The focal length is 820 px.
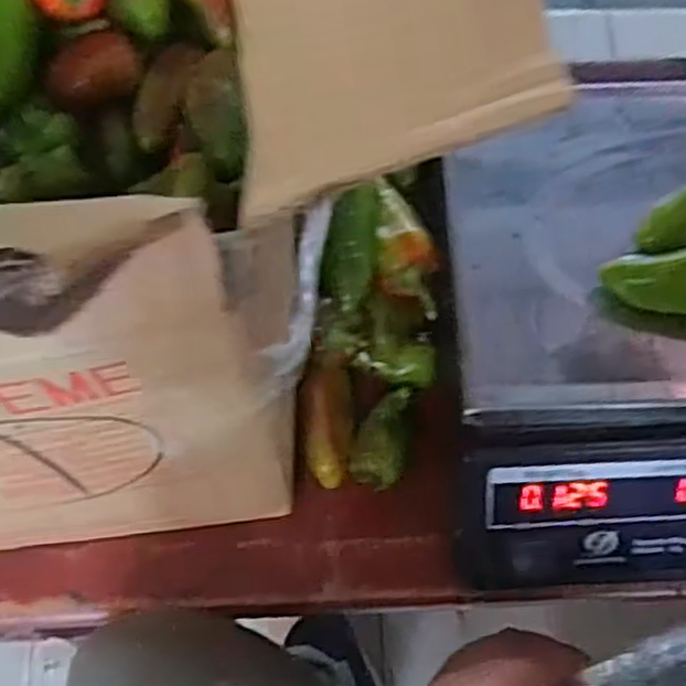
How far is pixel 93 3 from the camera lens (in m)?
0.463

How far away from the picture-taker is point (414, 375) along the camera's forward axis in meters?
0.562

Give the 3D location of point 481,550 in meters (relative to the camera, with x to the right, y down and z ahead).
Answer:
(0.085, 0.129, 0.484)

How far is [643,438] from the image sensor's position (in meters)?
0.468

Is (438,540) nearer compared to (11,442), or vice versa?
(11,442)

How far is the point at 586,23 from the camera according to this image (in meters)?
1.203

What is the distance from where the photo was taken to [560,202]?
1.688 feet

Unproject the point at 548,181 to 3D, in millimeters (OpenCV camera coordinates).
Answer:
(129, -97, 521)

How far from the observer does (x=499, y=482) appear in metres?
0.471

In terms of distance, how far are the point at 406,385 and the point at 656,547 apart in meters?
0.193

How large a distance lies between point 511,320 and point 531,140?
129 millimetres

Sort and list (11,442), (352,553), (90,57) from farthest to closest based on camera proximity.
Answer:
(352,553) > (90,57) > (11,442)

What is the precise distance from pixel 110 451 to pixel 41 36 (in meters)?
0.227

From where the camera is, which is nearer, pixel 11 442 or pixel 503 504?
pixel 11 442

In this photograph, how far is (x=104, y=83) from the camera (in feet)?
1.542

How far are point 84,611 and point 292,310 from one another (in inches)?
9.98

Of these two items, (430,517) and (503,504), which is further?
(430,517)

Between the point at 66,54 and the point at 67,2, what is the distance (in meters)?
0.026

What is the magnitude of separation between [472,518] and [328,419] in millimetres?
118

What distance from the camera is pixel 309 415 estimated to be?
52.8 centimetres

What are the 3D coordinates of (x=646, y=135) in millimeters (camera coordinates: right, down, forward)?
(193, -128, 533)

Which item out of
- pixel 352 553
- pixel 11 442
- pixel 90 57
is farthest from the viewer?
pixel 352 553

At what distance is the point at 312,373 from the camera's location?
1.716 ft
